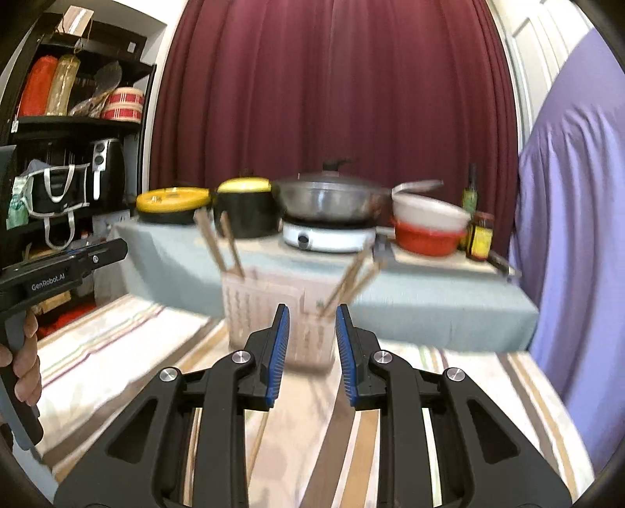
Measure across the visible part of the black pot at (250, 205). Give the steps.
Physical size ≈ 18.0 cm
Edges: (242, 177), (249, 238)
Size in the image = √((249 − 242)² + (238 − 177)²) = 61 px
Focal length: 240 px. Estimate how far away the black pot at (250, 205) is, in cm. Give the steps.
Depth = focal length × physical size / size in the image = 240 × 18.0 / 61 = 70.8 cm
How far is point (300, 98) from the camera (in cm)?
88.7
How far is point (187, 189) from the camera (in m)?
0.89
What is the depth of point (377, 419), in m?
0.26
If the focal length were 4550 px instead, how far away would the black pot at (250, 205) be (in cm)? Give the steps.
Depth = focal length × physical size / size in the image = 4550 × 18.0 / 61 = 1342.6 cm
